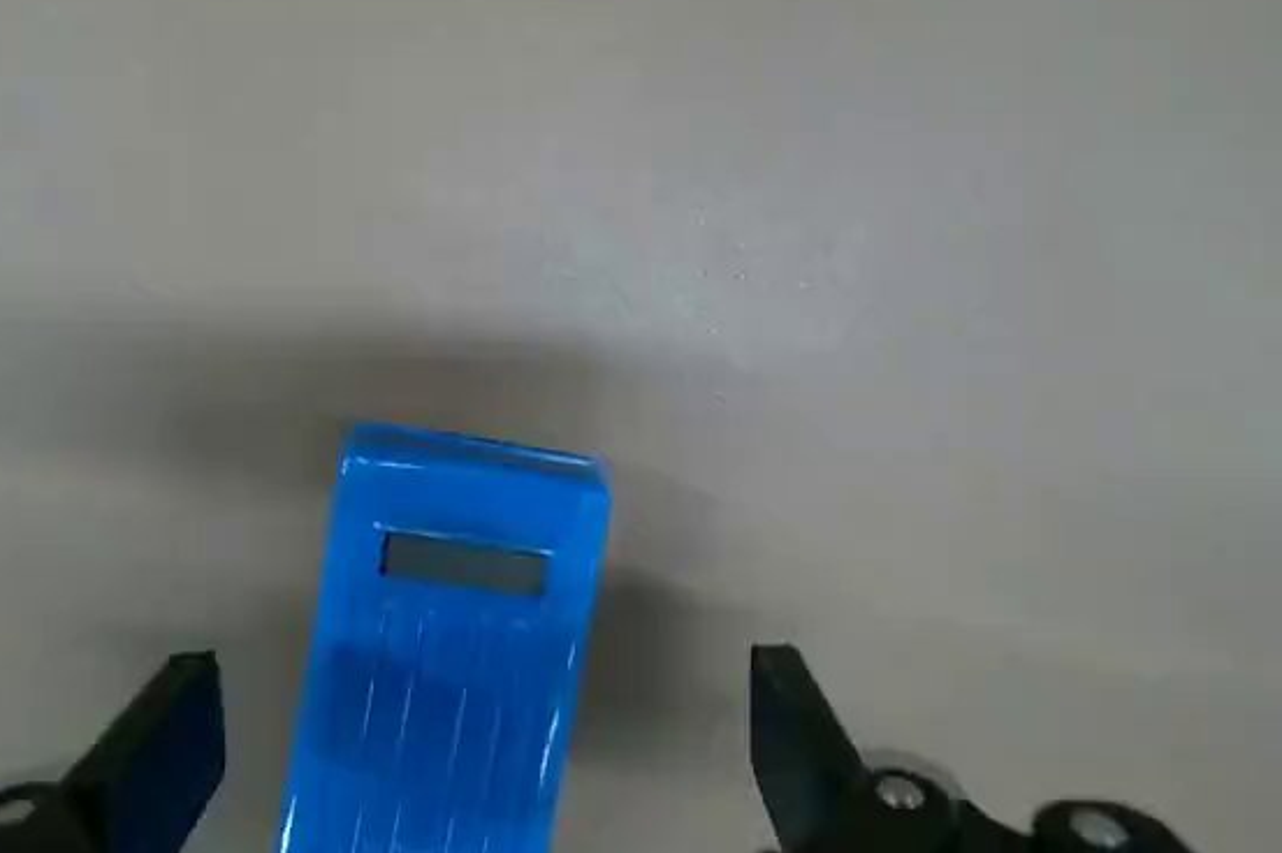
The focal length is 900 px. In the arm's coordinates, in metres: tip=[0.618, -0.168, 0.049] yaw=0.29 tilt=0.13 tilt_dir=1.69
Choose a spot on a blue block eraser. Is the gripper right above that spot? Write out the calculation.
Blue block eraser: at (448, 652)
Going straight down, the gripper lands at: (496, 633)
Gap right in the image ≈ -0.009 m
Gap up in the image ≈ -0.003 m
Image right, in the arm's axes = (cos(yaw), sin(yaw)) = (cos(0.29), sin(0.29)) = (0.958, 0.286)
Image up, in the arm's axes = (-sin(yaw), cos(yaw)) = (-0.286, 0.958)
Move = gap right × image right + gap up × image up = -0.009 × (0.958, 0.286) + (-0.003) × (-0.286, 0.958) = (-0.008, -0.005) m
New position = tip + move = (0.618, -0.168) + (-0.008, -0.005) = (0.610, -0.173) m
Length of the move = √((-0.008)² + (-0.005)²) = 0.009 m
Lined up (within 0.02 m)? 0.009 < 0.02, so yes
